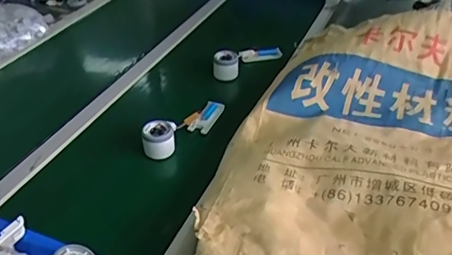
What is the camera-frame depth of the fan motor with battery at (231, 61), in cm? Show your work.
Edges: (213, 59), (281, 56)
Physical size across the view ≈ 16.8 cm
Size in the image = sqrt((281 - 213)^2 + (59 - 56)^2) = 68 px
Focal length ≈ 470 px
Distance = focal length * physical size / size in the image = 470 * 16.8 / 68 = 116.1 cm
